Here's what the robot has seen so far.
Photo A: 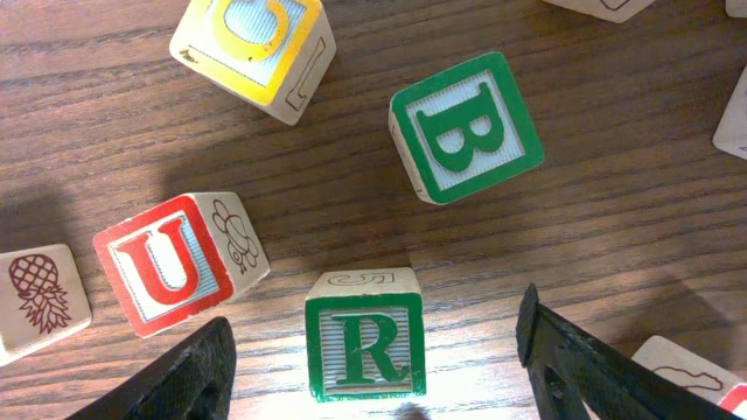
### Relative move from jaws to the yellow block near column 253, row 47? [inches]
left: 1.1, then up: 2.7, then forward: 1.1

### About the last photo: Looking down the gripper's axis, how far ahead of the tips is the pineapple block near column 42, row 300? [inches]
0.7

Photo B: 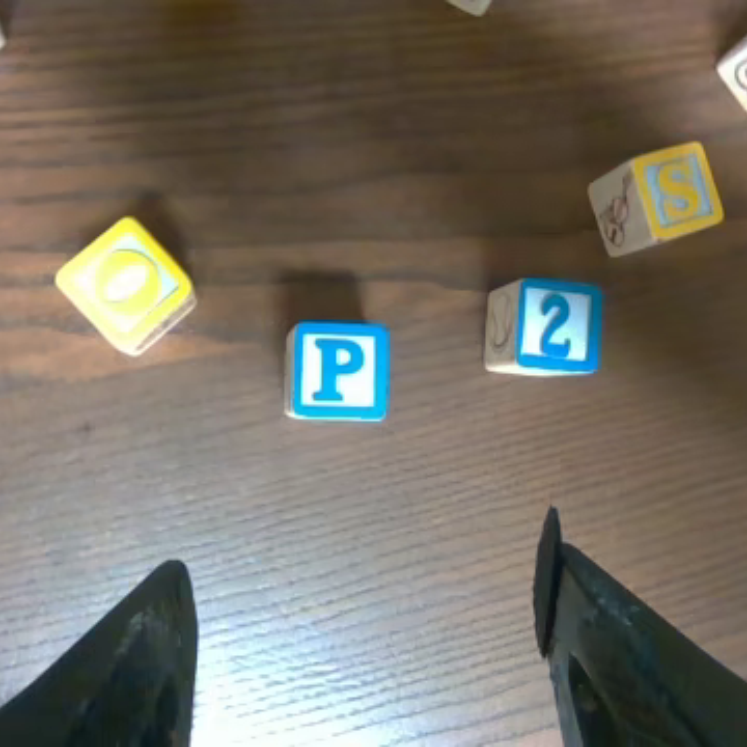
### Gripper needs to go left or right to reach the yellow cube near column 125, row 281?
left

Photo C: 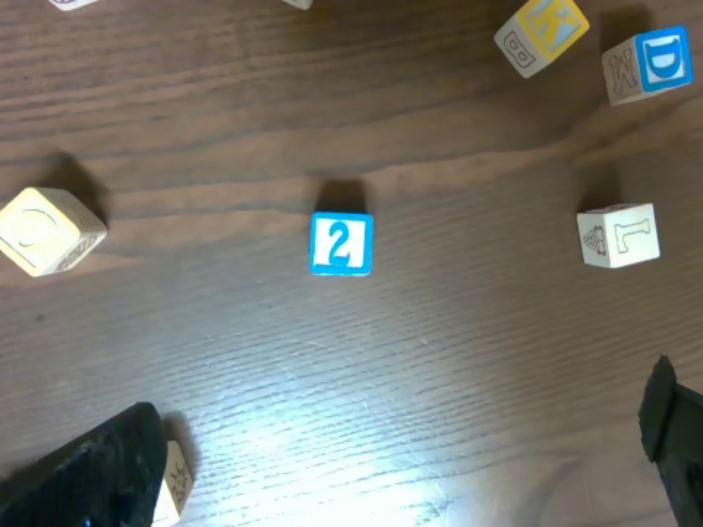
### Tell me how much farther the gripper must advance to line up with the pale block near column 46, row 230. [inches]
4.8

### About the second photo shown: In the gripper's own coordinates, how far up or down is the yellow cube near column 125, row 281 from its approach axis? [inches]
up: 0.5

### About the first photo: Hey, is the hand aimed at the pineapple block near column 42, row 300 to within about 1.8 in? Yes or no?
No

